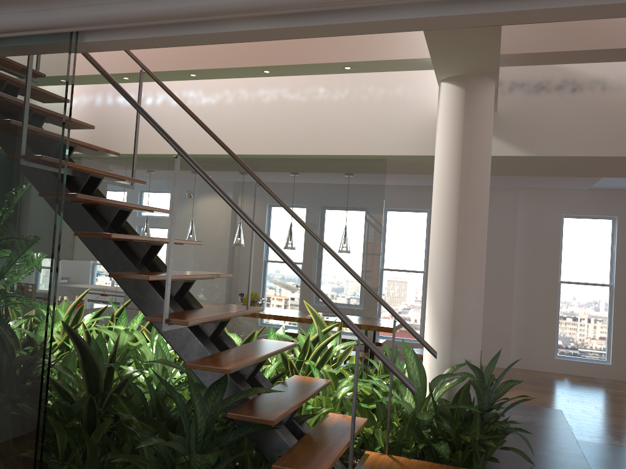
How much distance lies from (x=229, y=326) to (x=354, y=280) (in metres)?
1.15

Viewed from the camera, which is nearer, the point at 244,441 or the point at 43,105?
the point at 43,105

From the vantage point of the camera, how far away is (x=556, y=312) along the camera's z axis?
798 centimetres

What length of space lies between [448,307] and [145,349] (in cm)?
194

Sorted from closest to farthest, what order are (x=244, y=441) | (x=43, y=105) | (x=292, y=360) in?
(x=43, y=105), (x=244, y=441), (x=292, y=360)

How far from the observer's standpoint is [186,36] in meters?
2.05

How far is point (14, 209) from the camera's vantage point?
2.15 meters

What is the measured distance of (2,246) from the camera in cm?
216

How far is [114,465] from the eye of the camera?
228 cm

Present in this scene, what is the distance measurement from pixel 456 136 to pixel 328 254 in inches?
61.7

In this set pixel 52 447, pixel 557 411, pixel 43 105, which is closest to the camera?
pixel 43 105

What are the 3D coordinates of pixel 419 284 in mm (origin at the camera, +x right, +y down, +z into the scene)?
(1710, 798, 8688)

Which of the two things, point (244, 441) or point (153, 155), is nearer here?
point (244, 441)

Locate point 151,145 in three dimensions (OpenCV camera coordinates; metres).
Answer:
(-1.41, -0.78, 4.71)

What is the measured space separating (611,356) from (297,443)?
7.04m

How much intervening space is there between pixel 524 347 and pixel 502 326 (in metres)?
0.45

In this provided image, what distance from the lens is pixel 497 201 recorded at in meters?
8.20

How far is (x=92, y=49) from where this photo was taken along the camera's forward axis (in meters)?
2.25

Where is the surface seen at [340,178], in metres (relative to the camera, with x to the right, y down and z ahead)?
(0.22, -0.45, 4.32)

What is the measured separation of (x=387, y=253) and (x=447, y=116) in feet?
19.2

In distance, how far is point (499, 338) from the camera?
8.08m

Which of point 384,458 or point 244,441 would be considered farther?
point 384,458

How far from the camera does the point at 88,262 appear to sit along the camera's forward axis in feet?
16.5
